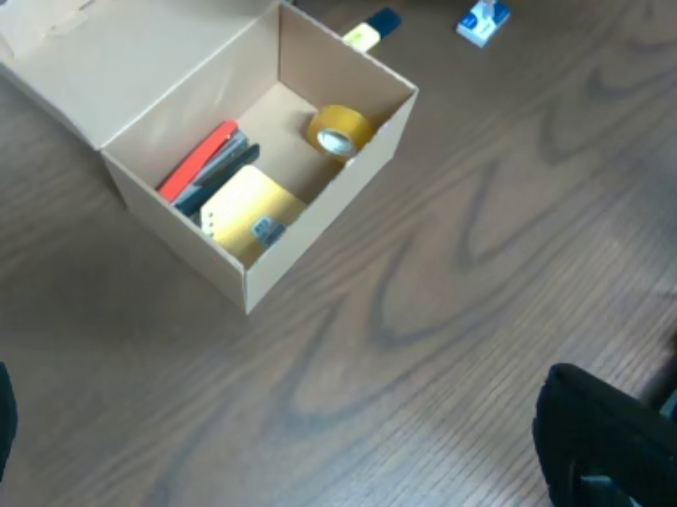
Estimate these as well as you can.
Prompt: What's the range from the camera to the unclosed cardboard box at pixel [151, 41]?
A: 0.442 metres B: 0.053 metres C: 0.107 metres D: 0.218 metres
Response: A

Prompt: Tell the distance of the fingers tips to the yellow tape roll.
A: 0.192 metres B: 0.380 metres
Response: B

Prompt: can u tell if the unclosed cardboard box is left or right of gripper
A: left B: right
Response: A

